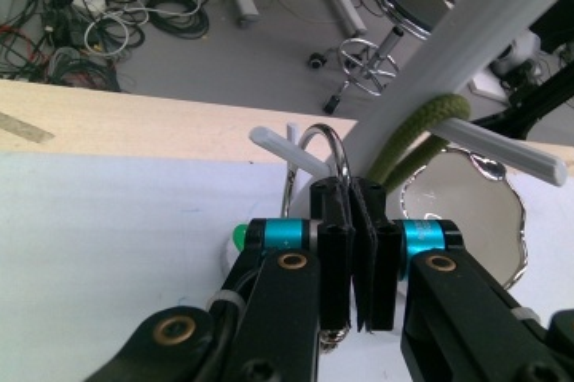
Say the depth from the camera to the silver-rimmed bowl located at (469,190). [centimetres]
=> 30.7
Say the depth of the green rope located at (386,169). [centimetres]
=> 14.2
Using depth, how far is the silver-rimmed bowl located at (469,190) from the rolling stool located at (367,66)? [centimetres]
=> 123.0
